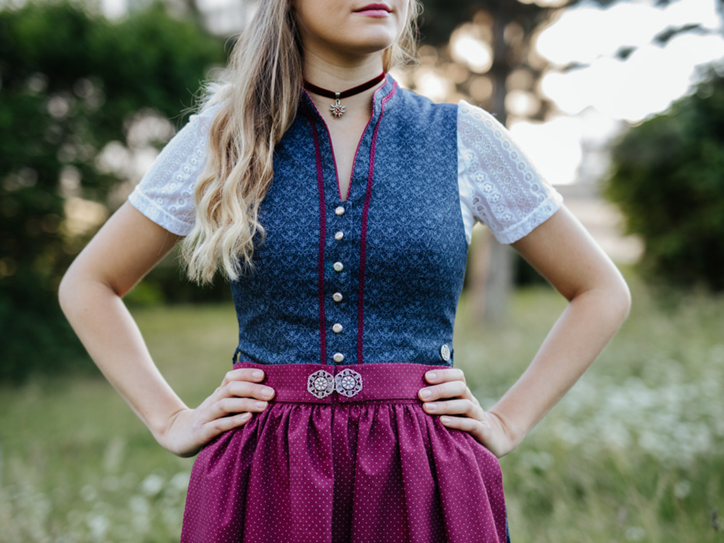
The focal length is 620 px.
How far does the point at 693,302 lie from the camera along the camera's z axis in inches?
315

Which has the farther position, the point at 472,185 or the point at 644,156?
the point at 644,156

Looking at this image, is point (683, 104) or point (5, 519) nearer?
point (5, 519)

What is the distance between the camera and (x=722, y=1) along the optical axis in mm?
8182

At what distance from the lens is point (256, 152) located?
137 cm

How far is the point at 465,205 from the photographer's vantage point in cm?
143

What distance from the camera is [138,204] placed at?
57.0 inches

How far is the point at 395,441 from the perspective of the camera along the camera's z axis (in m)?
1.25

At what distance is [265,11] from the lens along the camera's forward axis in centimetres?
150

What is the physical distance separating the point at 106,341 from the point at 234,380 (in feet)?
1.30

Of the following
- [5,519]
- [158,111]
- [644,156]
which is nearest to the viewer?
[5,519]

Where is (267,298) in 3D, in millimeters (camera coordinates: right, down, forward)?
(-200, 58, 1318)

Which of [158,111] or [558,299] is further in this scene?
[558,299]

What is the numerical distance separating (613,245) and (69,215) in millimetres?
10750

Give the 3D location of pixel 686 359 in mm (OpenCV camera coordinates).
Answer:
(2789, 754, 5421)

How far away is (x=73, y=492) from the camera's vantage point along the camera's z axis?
12.0ft

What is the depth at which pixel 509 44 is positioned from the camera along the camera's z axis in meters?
8.24

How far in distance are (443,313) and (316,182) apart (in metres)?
0.40

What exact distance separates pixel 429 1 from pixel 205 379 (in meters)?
5.24

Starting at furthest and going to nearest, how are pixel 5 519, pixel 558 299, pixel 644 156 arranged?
pixel 558 299 > pixel 644 156 > pixel 5 519

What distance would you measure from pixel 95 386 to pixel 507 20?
6.71m

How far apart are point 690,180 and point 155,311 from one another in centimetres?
940

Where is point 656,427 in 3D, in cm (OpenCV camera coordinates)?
(180, 96, 385)
